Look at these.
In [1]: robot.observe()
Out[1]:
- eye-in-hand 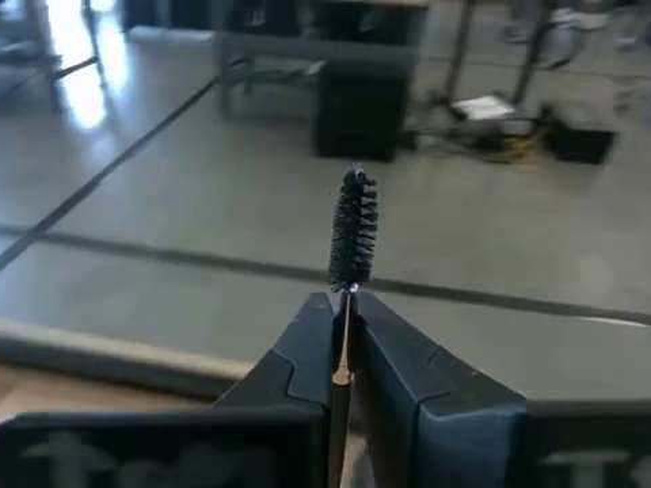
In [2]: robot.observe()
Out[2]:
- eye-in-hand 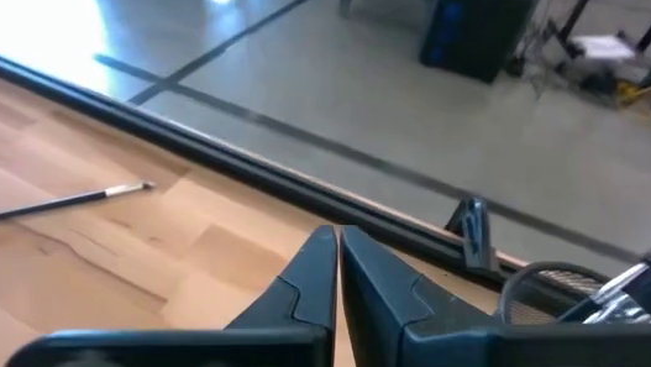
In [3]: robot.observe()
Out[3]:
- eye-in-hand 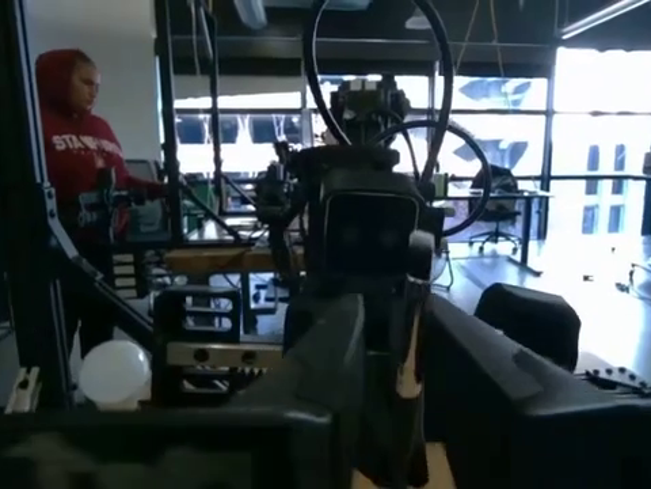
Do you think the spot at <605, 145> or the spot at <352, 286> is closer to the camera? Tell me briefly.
The closer one is the spot at <352, 286>.
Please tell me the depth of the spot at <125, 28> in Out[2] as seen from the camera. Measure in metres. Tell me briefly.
2.30m.
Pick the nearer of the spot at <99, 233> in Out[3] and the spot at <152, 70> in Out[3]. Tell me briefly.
The spot at <99, 233> in Out[3], I think.
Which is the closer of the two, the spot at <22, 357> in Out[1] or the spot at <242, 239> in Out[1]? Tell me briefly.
The spot at <22, 357> in Out[1] is nearer.
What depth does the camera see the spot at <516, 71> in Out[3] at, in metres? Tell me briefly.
I'd say 4.26m.
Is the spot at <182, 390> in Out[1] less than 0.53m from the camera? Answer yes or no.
Yes
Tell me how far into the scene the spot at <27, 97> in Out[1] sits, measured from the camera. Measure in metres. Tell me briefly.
Roughly 3.00m.
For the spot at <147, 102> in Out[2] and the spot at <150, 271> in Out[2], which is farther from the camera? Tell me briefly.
The spot at <147, 102> in Out[2] is the farther one.
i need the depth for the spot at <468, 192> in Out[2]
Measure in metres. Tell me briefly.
Maybe 1.67m.
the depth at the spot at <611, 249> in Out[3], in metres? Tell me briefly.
4.24m or so.
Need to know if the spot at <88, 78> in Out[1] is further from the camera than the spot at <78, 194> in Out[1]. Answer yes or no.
Yes
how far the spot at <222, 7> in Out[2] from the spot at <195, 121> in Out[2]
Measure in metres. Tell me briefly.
approx 1.31m
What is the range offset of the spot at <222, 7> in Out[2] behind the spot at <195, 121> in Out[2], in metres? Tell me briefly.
by 0.92m
